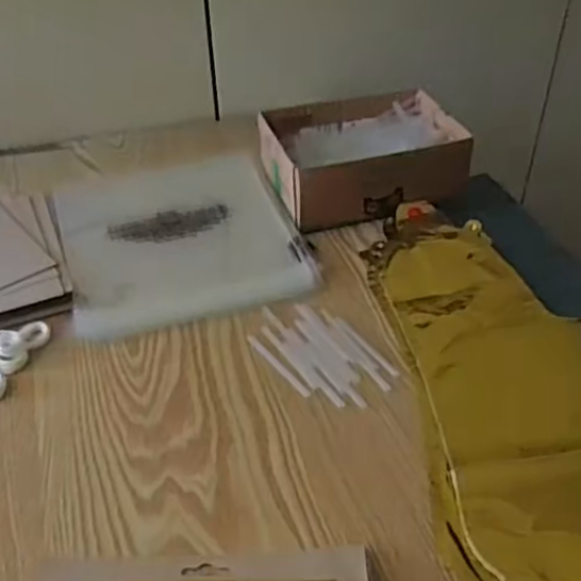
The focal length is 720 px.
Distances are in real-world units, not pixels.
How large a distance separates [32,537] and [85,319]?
20.0cm

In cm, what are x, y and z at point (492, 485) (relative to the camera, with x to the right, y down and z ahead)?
(13.5, 13.1, 47.4)

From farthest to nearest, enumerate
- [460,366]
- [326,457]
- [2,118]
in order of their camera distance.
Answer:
[2,118] > [460,366] > [326,457]

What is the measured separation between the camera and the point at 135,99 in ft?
3.575

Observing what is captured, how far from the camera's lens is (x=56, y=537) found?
17.93 inches

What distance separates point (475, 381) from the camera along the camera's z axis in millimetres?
537

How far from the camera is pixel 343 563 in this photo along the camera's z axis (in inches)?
16.81

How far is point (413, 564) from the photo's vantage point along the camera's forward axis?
432 mm

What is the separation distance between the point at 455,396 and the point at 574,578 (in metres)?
0.151

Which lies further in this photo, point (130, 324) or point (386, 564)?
point (130, 324)

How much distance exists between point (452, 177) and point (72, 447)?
0.430m

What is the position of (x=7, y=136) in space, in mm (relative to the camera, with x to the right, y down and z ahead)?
(-399, -217, 1039)

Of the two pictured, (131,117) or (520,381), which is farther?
(131,117)

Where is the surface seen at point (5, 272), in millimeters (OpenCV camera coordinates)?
(-250, -15, 642)

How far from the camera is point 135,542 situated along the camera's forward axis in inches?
17.76

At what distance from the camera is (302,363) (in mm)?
566

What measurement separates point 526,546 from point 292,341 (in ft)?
0.776

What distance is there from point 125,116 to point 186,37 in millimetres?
147

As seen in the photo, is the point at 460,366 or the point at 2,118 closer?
the point at 460,366

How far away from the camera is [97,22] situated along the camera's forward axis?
102.7cm

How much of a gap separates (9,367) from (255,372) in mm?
190

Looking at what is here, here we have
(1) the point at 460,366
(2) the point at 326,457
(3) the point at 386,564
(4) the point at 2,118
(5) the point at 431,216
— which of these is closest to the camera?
(3) the point at 386,564

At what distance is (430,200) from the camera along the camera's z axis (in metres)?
0.707
